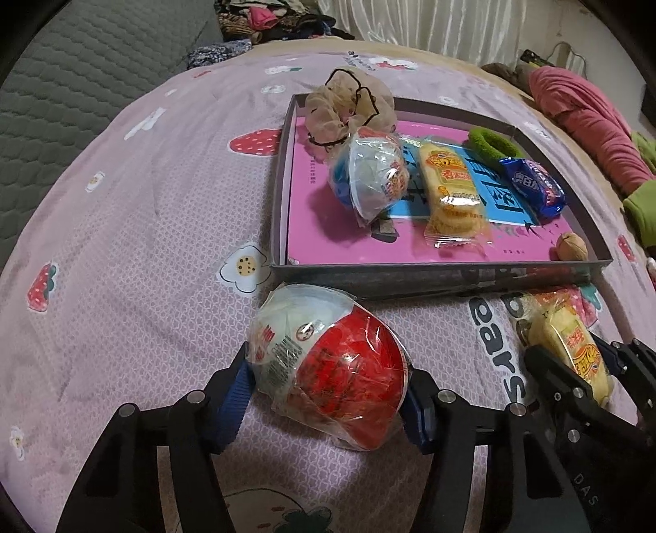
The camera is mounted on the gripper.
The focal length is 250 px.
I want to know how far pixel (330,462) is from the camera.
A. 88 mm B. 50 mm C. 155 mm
A
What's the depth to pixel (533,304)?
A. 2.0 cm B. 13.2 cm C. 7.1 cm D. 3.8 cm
B
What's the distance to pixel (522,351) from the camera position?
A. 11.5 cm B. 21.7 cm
A
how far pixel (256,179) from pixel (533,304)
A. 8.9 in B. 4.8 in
A
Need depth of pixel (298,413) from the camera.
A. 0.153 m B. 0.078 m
B
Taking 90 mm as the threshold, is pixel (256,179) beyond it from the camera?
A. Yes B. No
A
